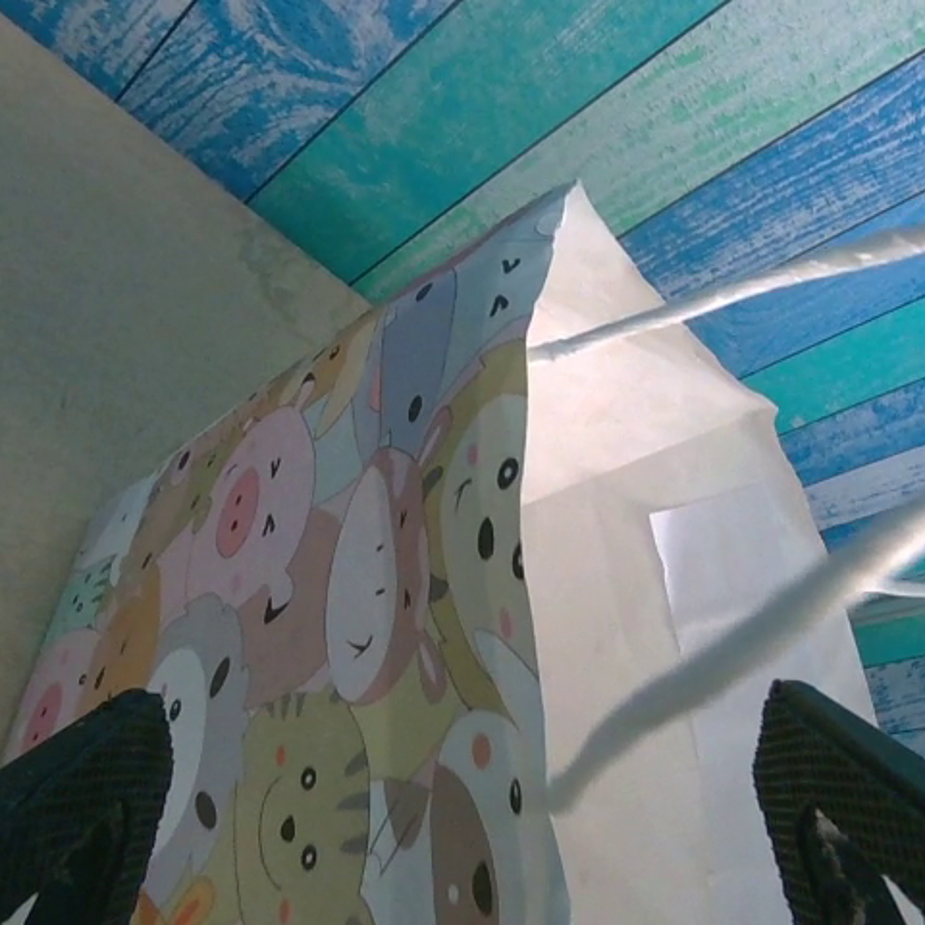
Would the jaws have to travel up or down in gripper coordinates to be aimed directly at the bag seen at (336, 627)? Down.
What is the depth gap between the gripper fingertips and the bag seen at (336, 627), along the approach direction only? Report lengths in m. 0.059 m.
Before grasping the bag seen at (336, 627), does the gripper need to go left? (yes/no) Yes.
